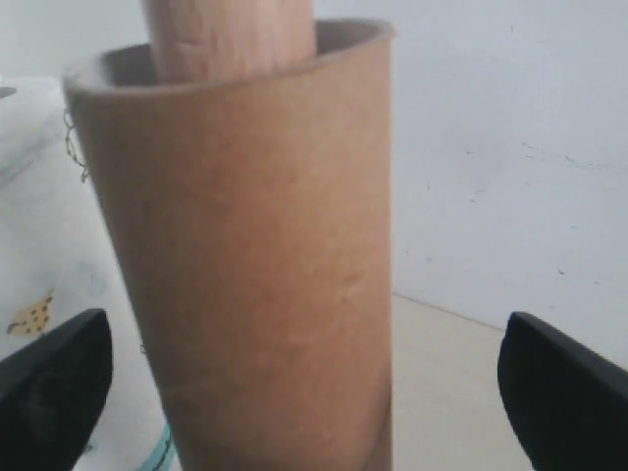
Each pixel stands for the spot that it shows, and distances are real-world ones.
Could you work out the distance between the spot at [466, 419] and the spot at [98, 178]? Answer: approx 0.327 metres
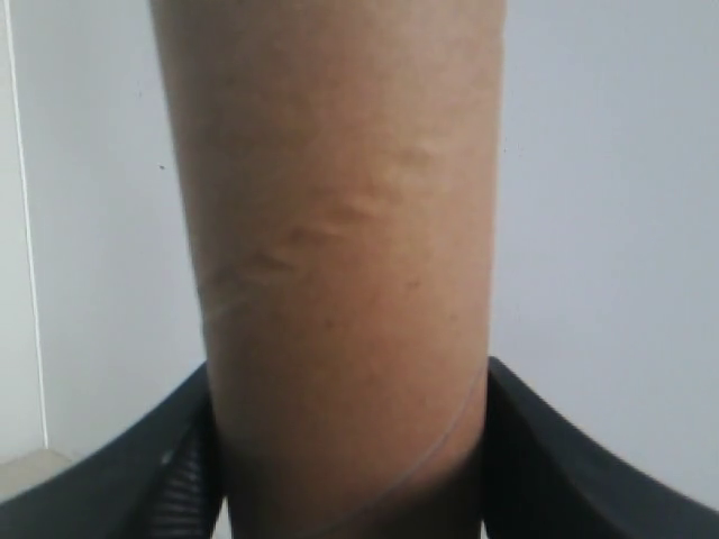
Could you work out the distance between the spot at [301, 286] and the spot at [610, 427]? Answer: approx 0.349 metres
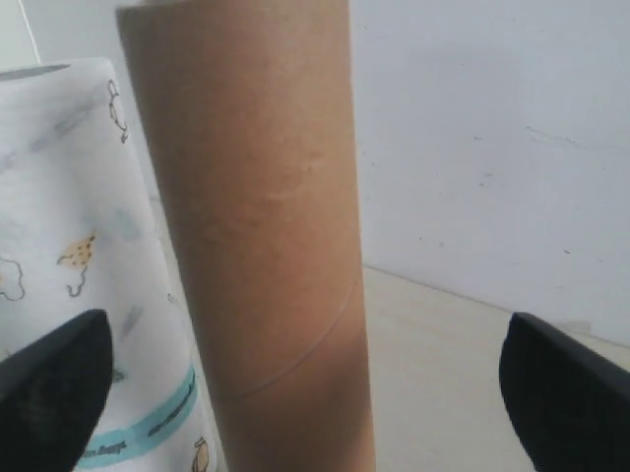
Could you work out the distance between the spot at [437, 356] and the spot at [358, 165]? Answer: approx 0.186 metres
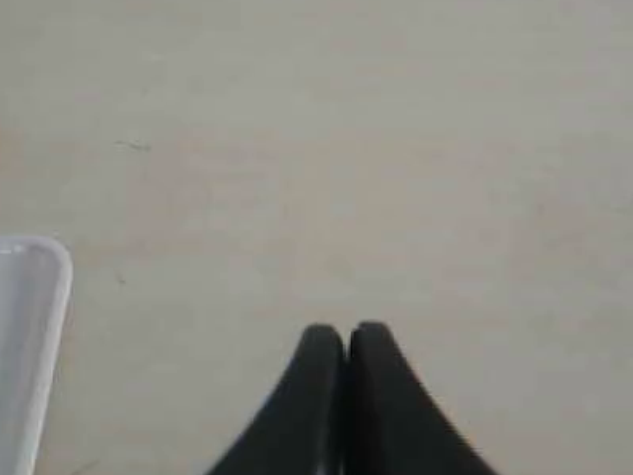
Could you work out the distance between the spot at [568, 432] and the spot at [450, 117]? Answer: approx 0.242 metres
